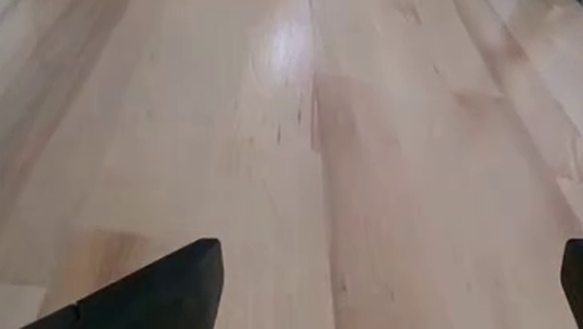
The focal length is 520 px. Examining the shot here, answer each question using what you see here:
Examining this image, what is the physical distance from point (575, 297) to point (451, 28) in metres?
0.36

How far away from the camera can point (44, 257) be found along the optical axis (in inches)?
7.06

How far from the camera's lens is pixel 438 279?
0.21 meters

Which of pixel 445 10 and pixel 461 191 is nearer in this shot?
pixel 461 191

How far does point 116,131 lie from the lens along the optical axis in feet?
0.77

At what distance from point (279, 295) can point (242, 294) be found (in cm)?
1.3

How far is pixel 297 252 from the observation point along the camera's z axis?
204 millimetres

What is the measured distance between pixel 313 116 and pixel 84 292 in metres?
0.14

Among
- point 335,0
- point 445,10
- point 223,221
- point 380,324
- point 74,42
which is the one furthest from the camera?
point 445,10

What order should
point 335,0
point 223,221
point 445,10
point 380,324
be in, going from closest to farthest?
point 380,324 < point 223,221 < point 335,0 < point 445,10

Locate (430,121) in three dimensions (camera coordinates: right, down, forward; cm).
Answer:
(8.3, -2.5, 30.2)

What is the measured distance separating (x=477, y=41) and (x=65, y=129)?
1.053ft

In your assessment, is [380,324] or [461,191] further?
[461,191]

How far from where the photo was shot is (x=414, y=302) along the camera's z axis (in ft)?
0.65

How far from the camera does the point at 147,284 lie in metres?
0.08

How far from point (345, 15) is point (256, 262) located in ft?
0.81

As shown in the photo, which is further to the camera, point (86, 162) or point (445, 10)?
point (445, 10)

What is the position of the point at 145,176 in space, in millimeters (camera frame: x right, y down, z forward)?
(-58, 5, 217)

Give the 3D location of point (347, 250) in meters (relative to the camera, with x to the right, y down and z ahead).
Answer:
(0.023, 0.035, 0.210)

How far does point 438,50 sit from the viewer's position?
0.38 metres

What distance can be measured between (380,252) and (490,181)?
0.09 meters

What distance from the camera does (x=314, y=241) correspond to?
0.689 feet

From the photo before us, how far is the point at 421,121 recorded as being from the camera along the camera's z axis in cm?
29.8
